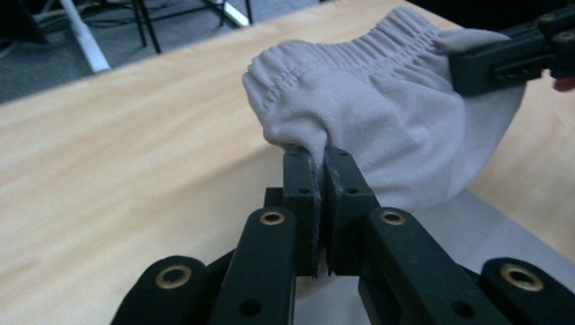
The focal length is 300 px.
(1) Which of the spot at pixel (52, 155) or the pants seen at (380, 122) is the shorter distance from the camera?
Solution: The pants seen at (380, 122)
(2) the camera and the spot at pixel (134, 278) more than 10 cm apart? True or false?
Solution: True
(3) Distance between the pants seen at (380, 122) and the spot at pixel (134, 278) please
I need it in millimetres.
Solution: 189 mm
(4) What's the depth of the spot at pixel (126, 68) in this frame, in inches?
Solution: 13.7 in
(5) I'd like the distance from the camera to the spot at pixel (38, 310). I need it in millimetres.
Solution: 185 mm
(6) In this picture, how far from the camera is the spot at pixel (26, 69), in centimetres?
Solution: 135.5 cm
